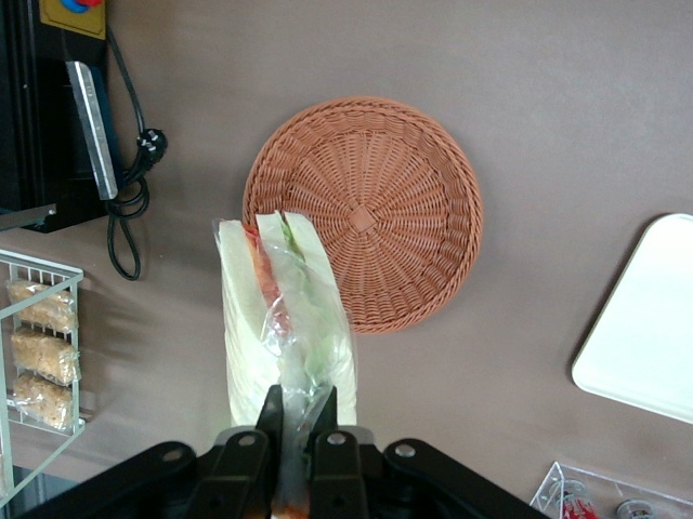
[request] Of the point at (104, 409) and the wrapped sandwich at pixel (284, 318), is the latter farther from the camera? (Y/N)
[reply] N.
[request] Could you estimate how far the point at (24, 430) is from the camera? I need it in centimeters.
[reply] 79.4 centimetres.
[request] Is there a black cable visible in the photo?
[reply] Yes, a black cable is visible near the black device.
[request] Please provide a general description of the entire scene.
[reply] The photo shows a grey-brown surface on which various items are arranged, viewed from above a black gripper. A clear plastic package of food is at the gripper, beside a round woven wicker item. A wire rack with packaged items and a black device with a cable are on the left, while a white board and a clear container with cans are on the right.
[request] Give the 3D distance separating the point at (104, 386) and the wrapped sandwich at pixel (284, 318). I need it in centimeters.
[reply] 70.2 centimetres.
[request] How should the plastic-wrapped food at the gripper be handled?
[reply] It should be held with gentle pressure so that the soft contents are not crushed and the wrapping is not torn.
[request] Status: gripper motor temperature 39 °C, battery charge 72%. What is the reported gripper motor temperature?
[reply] 39 °C
